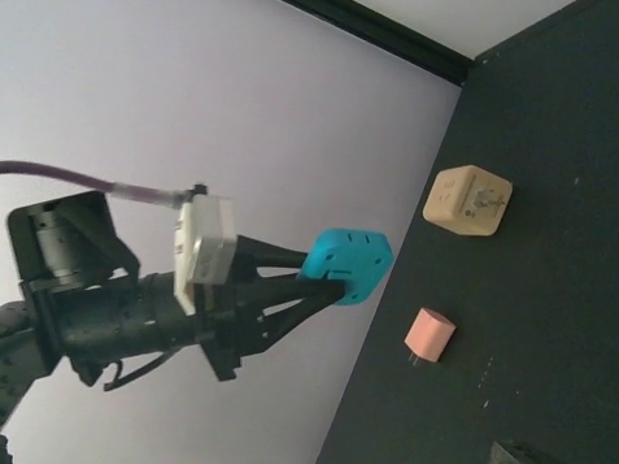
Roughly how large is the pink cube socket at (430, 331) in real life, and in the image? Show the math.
True span ≈ 4.7 cm
Endpoints: (417, 356), (440, 315)
Span in pixels = √((440 − 417)² + (356 − 315)²) = 47 px
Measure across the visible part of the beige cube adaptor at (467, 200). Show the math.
True span ≈ 7.4 cm
Endpoints: (432, 186), (502, 215)
Span in pixels = √((502 − 432)² + (215 − 186)²) = 76 px
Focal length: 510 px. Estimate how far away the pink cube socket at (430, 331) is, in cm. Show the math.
Distance = focal length × true span ÷ span in pixels = 510 × 4.7 ÷ 47 = 51.0 cm
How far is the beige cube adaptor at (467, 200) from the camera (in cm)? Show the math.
Distance = focal length × true span ÷ span in pixels = 510 × 7.4 ÷ 76 = 49.7 cm
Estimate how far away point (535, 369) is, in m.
0.399
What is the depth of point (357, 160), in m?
0.753
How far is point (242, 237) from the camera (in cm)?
36.3
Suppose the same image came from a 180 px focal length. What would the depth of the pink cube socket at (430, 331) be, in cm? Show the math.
Distance = focal length × true span ÷ span in pixels = 180 × 4.7 ÷ 47 = 18.0 cm
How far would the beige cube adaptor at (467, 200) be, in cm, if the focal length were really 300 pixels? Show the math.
Distance = focal length × true span ÷ span in pixels = 300 × 7.4 ÷ 76 = 29.2 cm
